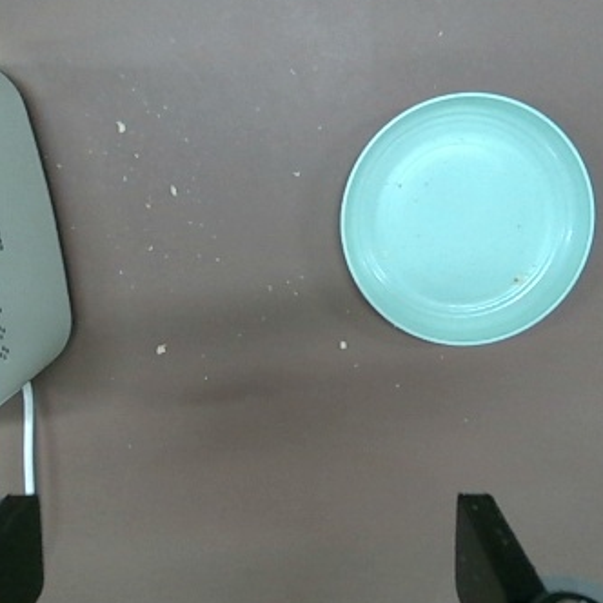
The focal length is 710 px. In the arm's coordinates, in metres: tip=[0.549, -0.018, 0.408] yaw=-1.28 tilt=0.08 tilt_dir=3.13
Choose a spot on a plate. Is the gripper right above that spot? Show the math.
Plate: pixel (467, 206)
Where the gripper would land: (293, 237)
Offset right in the image ≈ 0.138 m
Offset up in the image ≈ 0.023 m
Image right, in the arm's axes = (cos(yaw), sin(yaw)) = (cos(-1.28), sin(-1.28)) = (0.287, -0.958)
Image up, in the arm's axes = (-sin(yaw), cos(yaw)) = (0.958, 0.287)
Move = offset right * image right + offset up * image up = 0.138 * (0.287, -0.958) + 0.023 * (0.958, 0.287) = (0.062, -0.126) m
Target = tip + move = (0.549, -0.018) + (0.062, -0.126) = (0.611, -0.144) m
Length of the move = sqrt(0.062^2 + (-0.126)^2) = 0.140 m
Lined up (within 0.02 m)? 0.140 >= 0.02, so no
